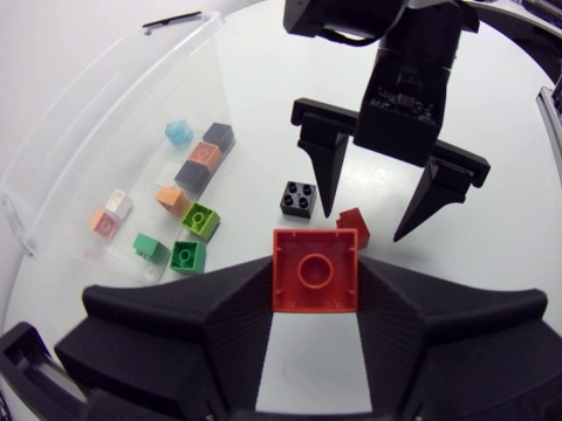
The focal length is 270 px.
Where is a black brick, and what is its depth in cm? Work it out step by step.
Position in the image: (296, 200)
Edges: (295, 215), (301, 184)
Apparent size = sqrt((301 - 295)^2 + (215 - 184)^2) = 32 px
True size ≈ 3.4 cm
Depth = focal length * true size / apparent size = 270 * 3.4 / 32 = 28.7 cm
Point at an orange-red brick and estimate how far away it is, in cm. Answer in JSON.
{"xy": [316, 271], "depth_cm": 9.9}
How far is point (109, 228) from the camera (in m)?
0.175
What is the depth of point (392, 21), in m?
0.130
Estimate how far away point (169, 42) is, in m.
0.258
